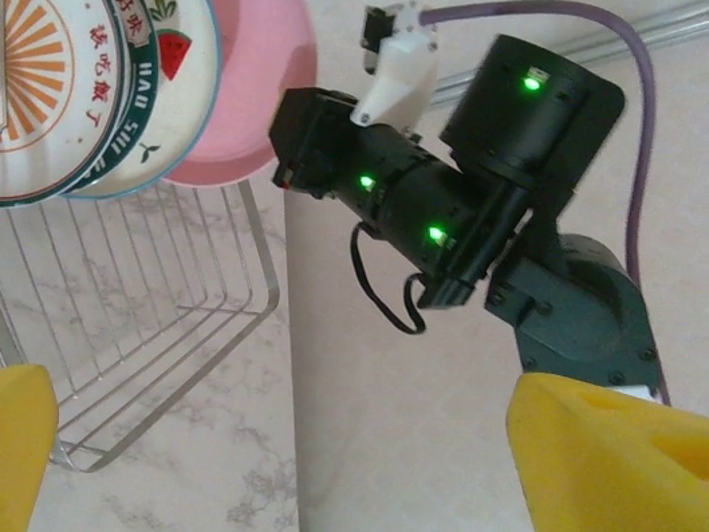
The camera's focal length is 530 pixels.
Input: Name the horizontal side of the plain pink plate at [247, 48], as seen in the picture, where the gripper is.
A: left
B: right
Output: B
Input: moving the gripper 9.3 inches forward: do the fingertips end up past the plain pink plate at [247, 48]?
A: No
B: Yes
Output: A
